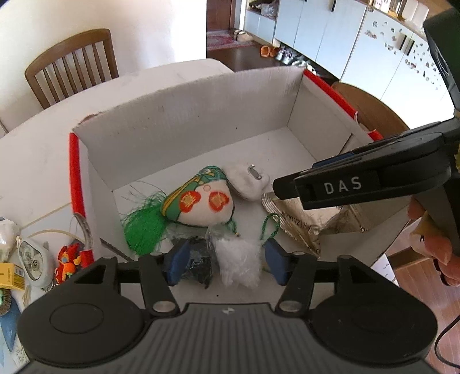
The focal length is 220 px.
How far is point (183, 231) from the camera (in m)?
0.22
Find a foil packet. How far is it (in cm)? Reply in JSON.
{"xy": [304, 218], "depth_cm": 20.7}
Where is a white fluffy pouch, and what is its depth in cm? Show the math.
Pixel: (247, 181)
Endpoints: (235, 165), (262, 195)
Size in the image = √((262 - 235)² + (195 - 165)²) = 40 px
Actual size ≈ 4.5 cm
Distance from the camera = focal length × actual size / size in the image = 220 × 4.5 / 40 = 24.8 cm
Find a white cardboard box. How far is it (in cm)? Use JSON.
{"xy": [187, 95], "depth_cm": 20.1}
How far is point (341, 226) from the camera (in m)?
0.20
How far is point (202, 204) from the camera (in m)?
0.20
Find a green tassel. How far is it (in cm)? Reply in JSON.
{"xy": [146, 225], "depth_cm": 22.3}
